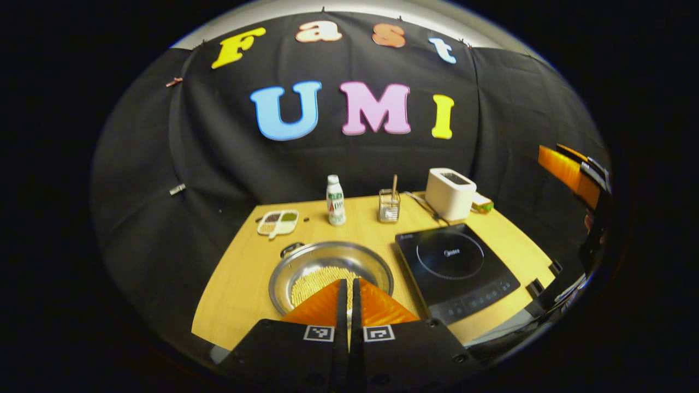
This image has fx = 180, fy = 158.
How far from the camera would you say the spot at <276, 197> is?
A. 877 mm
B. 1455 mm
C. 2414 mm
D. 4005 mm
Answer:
A
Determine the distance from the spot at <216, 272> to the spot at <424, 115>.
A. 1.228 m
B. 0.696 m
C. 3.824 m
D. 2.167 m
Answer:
A
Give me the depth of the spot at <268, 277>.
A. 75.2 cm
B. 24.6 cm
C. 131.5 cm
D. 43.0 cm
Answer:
D
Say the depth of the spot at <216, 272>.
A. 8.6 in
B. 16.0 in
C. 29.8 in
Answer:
B
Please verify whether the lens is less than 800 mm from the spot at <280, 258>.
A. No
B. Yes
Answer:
B
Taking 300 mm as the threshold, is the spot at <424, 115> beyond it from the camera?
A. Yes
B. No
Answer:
A
